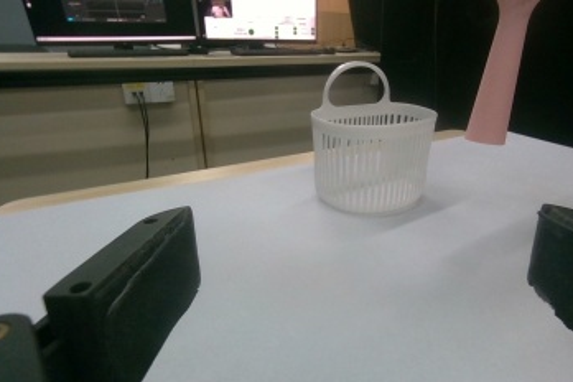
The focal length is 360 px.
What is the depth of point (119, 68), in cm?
120.0
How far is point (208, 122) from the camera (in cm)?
146.6
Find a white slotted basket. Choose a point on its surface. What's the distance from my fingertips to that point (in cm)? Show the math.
Where the fingertips would meet: at (359, 221), depth ≈ 11.4 cm
White slotted basket: at (374, 155), depth ≈ 33.3 cm
Ahead = object depth − fingertip depth = 33.3 − 11.4 = 21.9 cm
Right of the fingertips ≈ 3.3 cm
Down from the fingertips ≈ -4.7 cm
Total distance = √(ahead² + right² + down²) = √(21.9² + 3.3² + (-4.7)²) = 22.6 cm
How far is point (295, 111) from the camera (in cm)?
162.2
